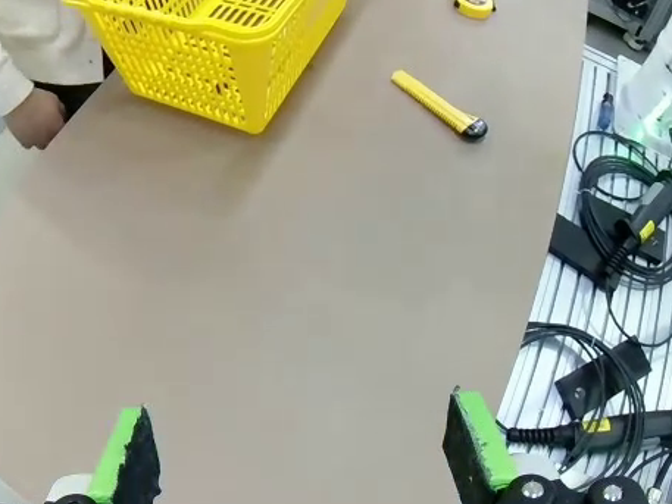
The photo places pixel column 646, row 322 at a depth of 69.4cm.
From where the picture was taken, pixel column 384, row 441 is about 46.5cm away.
The nearer to the camera, of pixel column 406, row 9 and pixel column 13, row 263, is pixel column 13, row 263.
Going straight from pixel column 384, row 441 to pixel column 469, row 443 covers 35.8cm.
distance from pixel column 13, row 263 to pixel column 646, row 322 is roughly 84.2cm
The depth at pixel column 628, row 400 is 60.3cm.
Looking through the camera, pixel column 469, row 443 is about 12.9cm away.
The z-distance from the camera to pixel column 628, row 40 is 214.5cm.
